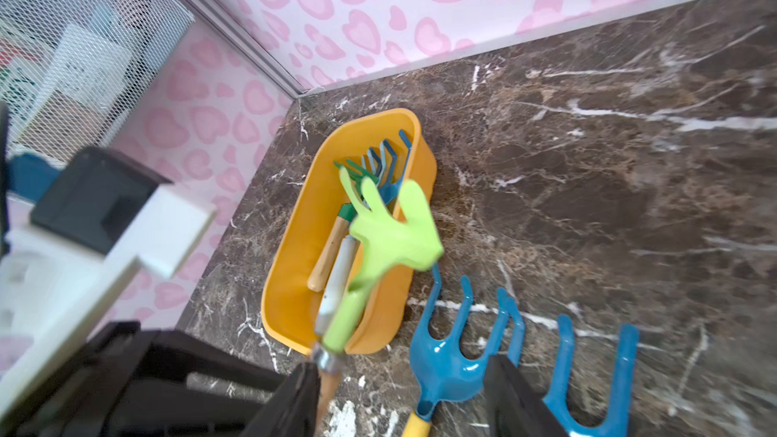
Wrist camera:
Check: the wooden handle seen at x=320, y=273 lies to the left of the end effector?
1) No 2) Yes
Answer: 2
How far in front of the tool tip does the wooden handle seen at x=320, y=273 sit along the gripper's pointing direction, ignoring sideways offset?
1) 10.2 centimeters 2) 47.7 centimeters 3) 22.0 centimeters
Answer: 3
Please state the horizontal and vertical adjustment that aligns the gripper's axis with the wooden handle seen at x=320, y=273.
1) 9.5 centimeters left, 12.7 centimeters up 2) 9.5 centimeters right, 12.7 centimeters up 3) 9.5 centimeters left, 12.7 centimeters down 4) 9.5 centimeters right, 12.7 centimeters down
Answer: 3
